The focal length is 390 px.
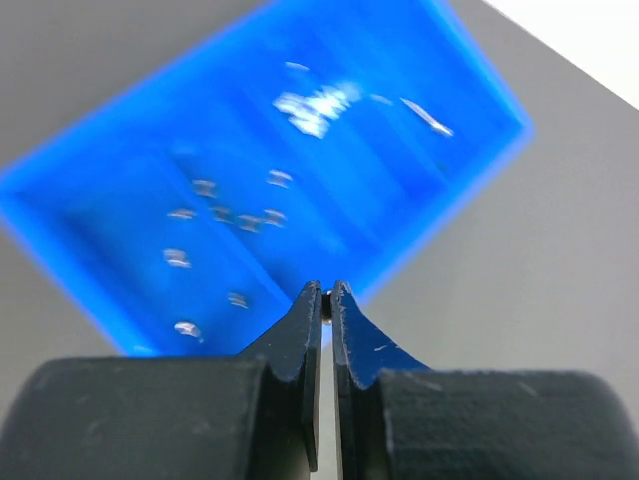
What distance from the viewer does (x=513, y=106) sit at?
1.086 feet

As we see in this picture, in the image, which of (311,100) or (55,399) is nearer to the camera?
(55,399)

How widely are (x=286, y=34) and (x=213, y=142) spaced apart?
105 mm

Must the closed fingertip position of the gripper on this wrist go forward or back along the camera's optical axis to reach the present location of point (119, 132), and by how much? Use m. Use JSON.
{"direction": "forward", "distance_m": 0.099}

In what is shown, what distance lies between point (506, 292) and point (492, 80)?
21.1cm

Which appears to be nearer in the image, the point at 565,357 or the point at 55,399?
the point at 55,399

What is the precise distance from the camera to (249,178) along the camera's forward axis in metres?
0.336

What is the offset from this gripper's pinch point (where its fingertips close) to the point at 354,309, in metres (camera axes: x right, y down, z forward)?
(0.008, 0.001, -0.036)

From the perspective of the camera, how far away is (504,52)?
444 millimetres

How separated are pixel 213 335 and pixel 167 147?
0.157 metres

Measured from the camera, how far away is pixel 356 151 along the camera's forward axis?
1.214 ft

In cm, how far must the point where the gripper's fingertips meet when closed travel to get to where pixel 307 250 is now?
19.7

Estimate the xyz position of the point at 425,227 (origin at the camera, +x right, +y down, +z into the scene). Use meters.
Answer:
(0.075, -0.010, 0.289)

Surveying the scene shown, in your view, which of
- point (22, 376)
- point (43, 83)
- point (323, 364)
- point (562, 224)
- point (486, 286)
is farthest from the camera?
point (562, 224)

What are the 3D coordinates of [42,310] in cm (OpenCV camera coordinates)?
(-20.7, 5.1, 28.3)

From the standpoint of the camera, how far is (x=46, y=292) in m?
0.285

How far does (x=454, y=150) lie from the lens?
15.82 inches

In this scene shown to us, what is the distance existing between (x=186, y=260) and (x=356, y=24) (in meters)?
0.280

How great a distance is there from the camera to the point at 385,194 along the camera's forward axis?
0.374 m

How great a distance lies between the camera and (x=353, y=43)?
0.384 metres

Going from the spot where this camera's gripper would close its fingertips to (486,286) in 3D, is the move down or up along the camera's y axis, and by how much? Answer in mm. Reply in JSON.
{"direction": "down", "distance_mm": 28}

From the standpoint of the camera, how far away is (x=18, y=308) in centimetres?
27.9

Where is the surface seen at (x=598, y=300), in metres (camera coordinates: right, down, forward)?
(0.315, 0.069, 0.444)

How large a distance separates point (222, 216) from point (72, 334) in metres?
0.141

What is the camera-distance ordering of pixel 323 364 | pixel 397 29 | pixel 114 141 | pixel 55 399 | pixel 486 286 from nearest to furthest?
pixel 55 399 → pixel 323 364 → pixel 114 141 → pixel 397 29 → pixel 486 286

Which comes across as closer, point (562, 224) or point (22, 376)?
point (22, 376)

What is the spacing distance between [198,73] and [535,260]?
0.380 metres
